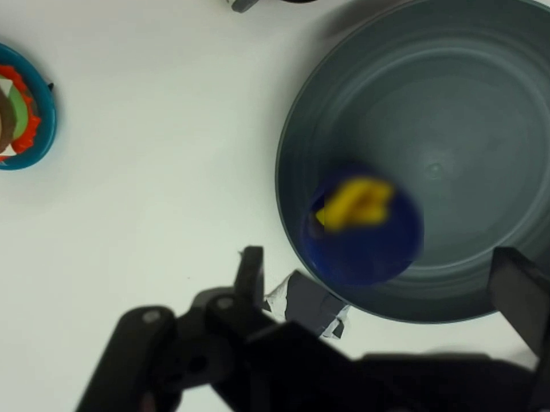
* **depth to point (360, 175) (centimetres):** 30.1
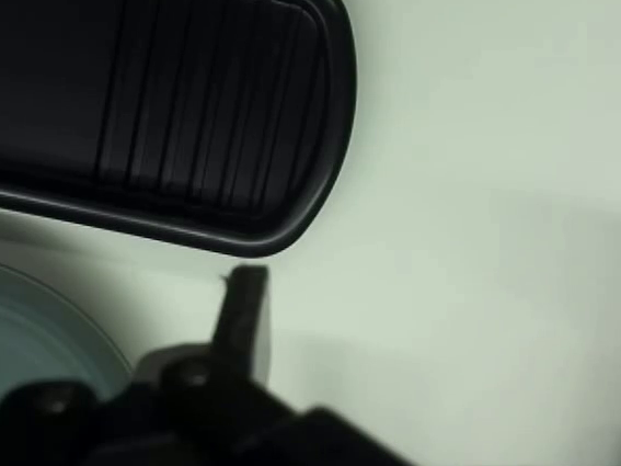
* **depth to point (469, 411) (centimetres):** 48.5
